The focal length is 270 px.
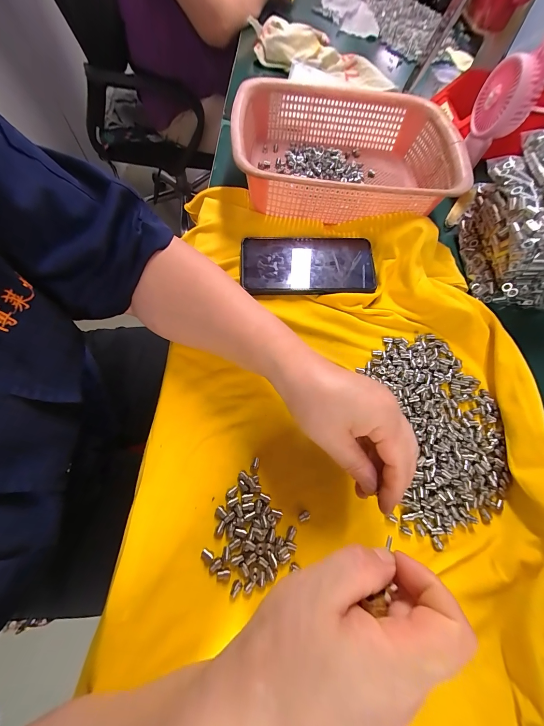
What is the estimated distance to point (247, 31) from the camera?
57.9cm

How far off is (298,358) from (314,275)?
16.5 centimetres

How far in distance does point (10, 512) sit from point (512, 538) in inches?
15.62

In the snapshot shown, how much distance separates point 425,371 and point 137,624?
0.335m

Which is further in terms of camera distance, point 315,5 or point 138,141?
point 138,141

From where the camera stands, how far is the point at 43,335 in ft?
0.640

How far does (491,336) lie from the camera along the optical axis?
0.305 metres

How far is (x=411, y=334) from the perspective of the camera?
0.325 m

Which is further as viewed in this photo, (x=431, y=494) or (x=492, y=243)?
(x=492, y=243)

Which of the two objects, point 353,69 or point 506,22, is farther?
point 353,69

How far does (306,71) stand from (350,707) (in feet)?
2.691

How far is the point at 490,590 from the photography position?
0.223 m

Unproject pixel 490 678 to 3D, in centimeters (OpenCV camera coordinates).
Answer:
(16.3, 23.5, 20.1)

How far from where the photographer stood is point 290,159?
0.406m

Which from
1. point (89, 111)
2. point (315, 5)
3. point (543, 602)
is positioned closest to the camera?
point (543, 602)

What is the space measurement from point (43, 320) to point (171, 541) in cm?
19.6

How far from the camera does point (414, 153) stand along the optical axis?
0.419m

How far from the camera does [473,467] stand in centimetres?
25.8

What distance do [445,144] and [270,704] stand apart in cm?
55.0

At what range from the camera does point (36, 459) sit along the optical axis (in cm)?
20.7

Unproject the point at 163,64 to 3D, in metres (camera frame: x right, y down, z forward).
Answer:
(-0.293, -0.803, 0.725)

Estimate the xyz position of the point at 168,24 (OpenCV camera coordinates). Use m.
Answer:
(-0.247, -0.804, 0.641)

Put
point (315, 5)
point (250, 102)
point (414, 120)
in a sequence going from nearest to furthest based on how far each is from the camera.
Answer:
point (250, 102) → point (414, 120) → point (315, 5)
